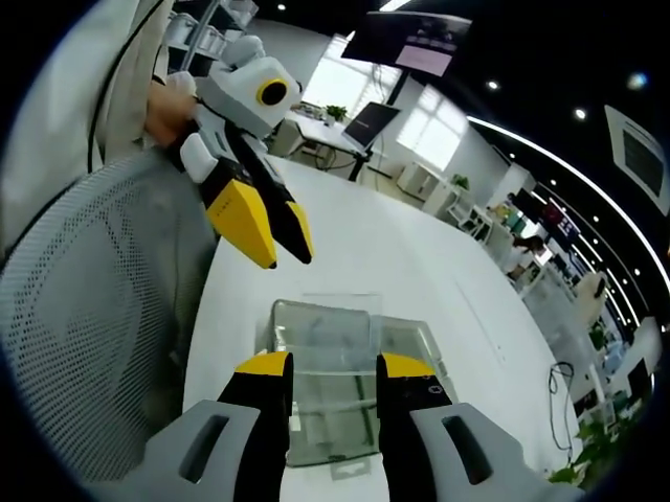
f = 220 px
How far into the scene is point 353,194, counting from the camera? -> 70.9 centimeters
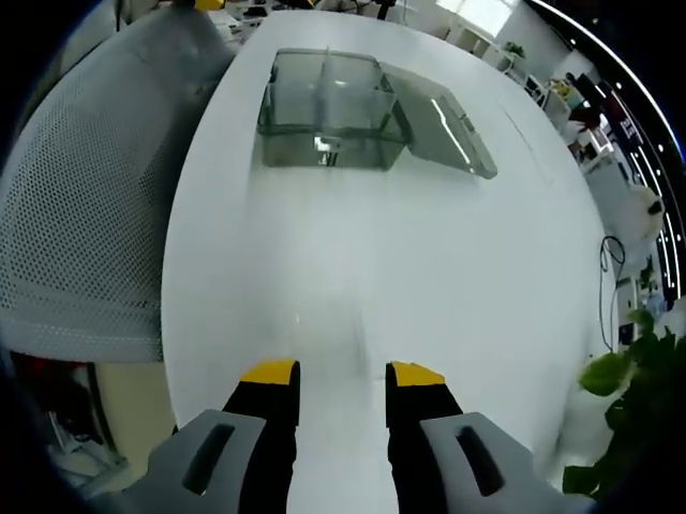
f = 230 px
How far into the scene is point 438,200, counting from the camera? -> 19.6 centimeters
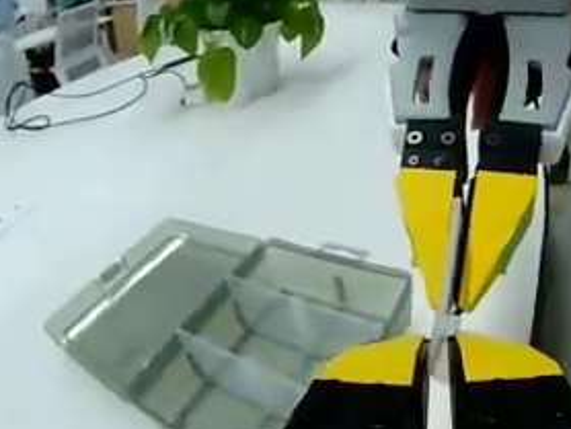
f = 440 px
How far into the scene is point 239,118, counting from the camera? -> 68.3 centimeters
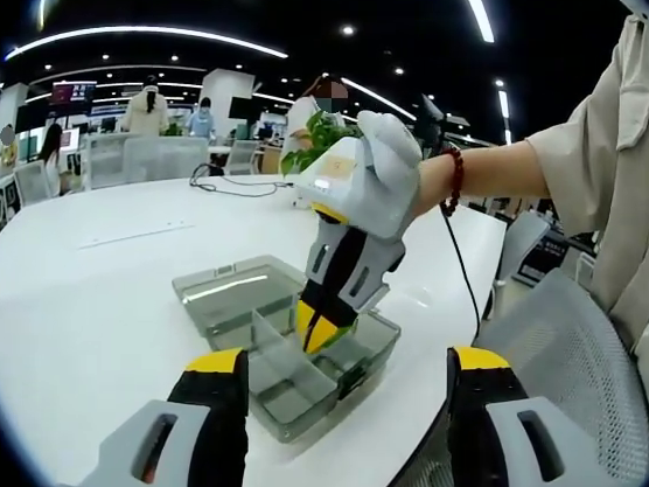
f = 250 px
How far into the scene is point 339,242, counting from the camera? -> 20.8 centimeters
